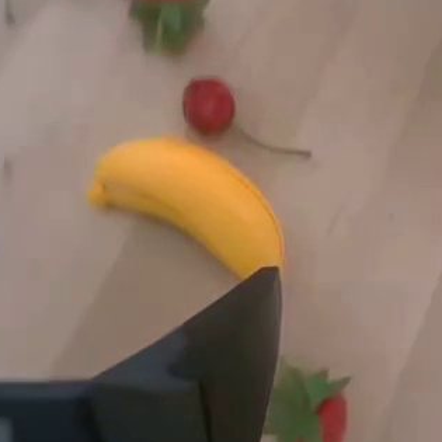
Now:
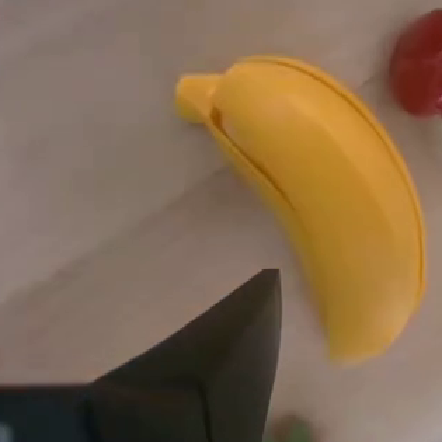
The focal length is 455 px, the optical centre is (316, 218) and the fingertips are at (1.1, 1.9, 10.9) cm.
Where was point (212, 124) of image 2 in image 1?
[102, 193]
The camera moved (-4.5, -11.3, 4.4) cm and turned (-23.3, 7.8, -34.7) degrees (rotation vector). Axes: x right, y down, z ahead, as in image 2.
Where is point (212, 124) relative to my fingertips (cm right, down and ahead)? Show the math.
Match in image 1: (102, 193)
Lens distortion: small
With the camera's turn undone = (102, 193) rotated by (23.3, -7.8, 34.7) degrees = (107, -189)
Shift in y = -189 − 124 = -313 px
Pixels from centre = -189 − 218 = -407 px
Depth = (focal length × move down − pixels from centre × move ahead) ÷ shift = (455 × (-11.3) − (-407) × 4.4) ÷ (-313) = (-5141.5 − (-1790.8)) ÷ (-313) = -3350.7 ÷ (-313) = 10.7 cm
Right of the camera = (x − centre x) × depth ÷ focal length = (212 − 316) × 10.7 ÷ 455 = -2.4 cm
Down from the camera = (y − centre y) × depth ÷ focal length = (124 − 218) × 10.7 ÷ 455 = -2.2 cm
Offset = (right, down, depth) − fingertips = (-2.4, -2.2, 10.7) − (1.1, 1.9, 10.9) = (-3.5, -4.1, -0.2) cm
Would the fingertips close on that exact spot? no
